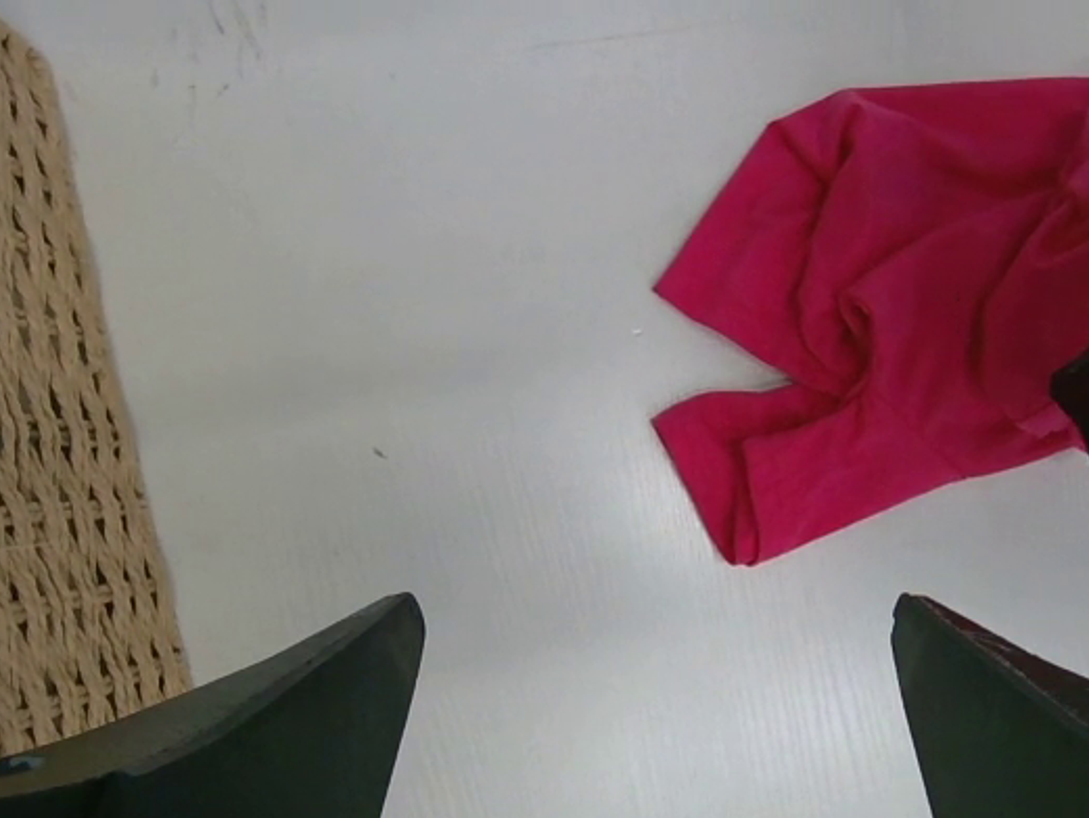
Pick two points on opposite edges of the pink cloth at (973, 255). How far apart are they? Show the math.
Actual span ≈ 19.3 cm
Endpoints: (912, 89), (1046, 454)
Apparent span = √((1046 − 912)² + (454 − 89)²) = 389 px
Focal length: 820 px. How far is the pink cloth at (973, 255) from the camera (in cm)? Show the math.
Distance = focal length × actual span / apparent span = 820 × 19.3 / 389 = 40.7 cm
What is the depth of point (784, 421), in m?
0.397
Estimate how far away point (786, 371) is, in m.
0.396
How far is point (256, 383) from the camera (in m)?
0.376
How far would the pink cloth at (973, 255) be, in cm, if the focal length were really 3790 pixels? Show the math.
Distance = focal length × actual span / apparent span = 3790 × 19.3 / 389 = 188.0 cm
